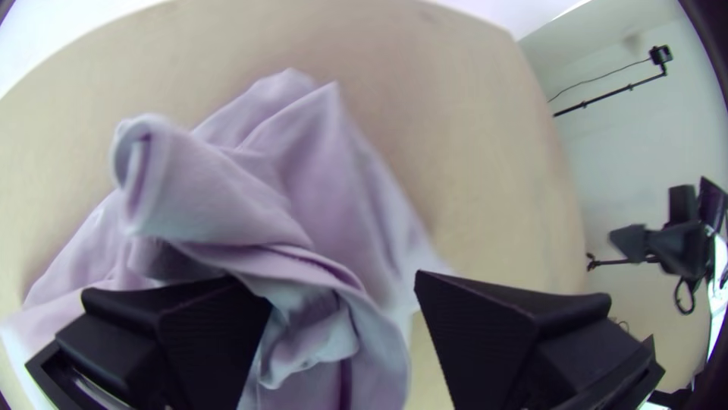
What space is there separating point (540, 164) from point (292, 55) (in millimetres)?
380

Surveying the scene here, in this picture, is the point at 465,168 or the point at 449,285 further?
the point at 465,168

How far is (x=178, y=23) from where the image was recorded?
0.144m

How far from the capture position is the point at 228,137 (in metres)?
0.138

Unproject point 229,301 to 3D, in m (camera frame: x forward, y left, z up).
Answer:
(0.070, 0.035, -0.028)

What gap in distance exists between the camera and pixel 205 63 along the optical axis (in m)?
0.153

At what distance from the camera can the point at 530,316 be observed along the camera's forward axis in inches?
1.70

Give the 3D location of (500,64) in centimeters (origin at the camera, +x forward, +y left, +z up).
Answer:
(32.7, -25.1, 23.6)

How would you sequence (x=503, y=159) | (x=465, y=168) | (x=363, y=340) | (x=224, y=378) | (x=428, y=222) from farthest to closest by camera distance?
(x=503, y=159), (x=465, y=168), (x=428, y=222), (x=363, y=340), (x=224, y=378)

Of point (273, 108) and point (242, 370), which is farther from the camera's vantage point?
point (273, 108)

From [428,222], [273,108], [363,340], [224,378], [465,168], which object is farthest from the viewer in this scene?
[465,168]

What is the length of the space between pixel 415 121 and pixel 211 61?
7.04 inches

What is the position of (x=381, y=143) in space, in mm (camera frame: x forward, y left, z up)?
(203, -27, 51)

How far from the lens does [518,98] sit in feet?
1.081

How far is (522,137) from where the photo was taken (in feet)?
1.015

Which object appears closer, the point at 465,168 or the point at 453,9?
the point at 465,168

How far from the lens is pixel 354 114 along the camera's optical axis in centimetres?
19.7

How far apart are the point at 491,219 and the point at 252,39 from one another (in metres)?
0.284

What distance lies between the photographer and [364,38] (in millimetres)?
215

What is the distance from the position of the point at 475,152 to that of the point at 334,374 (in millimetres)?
244

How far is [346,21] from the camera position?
0.210m

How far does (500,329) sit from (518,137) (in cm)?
34.7

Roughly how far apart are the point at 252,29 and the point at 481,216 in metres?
0.276
